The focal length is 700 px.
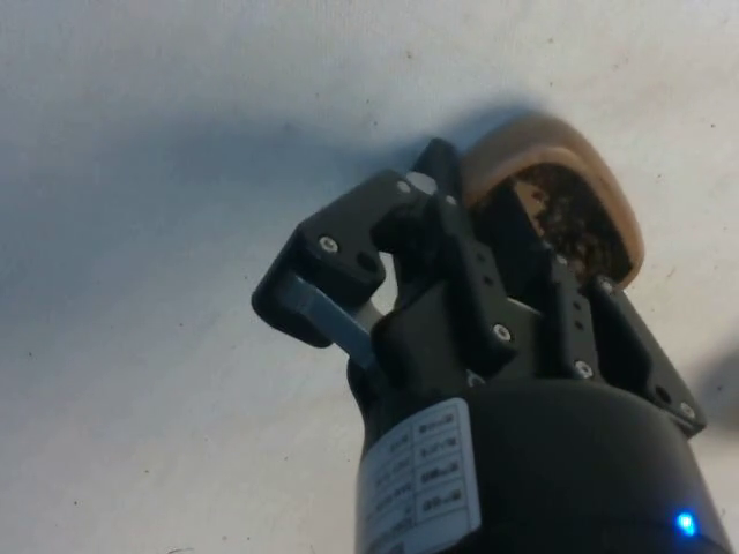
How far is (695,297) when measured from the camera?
320mm

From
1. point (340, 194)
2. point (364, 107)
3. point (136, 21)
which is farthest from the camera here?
point (340, 194)

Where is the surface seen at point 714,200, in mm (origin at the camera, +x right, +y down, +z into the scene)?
(136, -36, 283)

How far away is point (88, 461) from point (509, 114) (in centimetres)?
26.7

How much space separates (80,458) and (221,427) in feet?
0.24

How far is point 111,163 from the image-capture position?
0.801 ft

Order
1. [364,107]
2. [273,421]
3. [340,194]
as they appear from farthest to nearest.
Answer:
[273,421]
[340,194]
[364,107]

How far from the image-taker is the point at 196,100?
0.760ft

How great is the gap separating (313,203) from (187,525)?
0.783 feet

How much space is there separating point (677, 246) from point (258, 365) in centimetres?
19.0

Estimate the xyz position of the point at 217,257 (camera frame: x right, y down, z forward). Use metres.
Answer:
(-0.061, -0.012, 0.278)

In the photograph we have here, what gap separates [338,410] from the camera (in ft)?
1.15

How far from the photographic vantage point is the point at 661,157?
0.873ft

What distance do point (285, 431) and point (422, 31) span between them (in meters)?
0.21

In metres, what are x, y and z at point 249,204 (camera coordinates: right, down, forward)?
(-0.045, -0.032, 0.262)

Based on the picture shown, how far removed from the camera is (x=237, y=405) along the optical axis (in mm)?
341

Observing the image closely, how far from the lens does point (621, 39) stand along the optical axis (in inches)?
9.14

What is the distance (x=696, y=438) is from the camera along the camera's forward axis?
1.315 feet

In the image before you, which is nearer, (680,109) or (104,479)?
(680,109)

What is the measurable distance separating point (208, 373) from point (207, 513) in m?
0.12

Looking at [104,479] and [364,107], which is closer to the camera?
[364,107]

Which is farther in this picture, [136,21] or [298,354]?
[298,354]

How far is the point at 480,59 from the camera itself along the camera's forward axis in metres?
0.23
